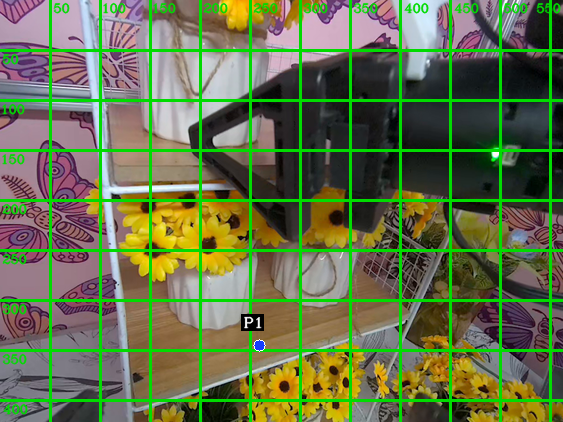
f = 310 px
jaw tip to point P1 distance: 8 inches
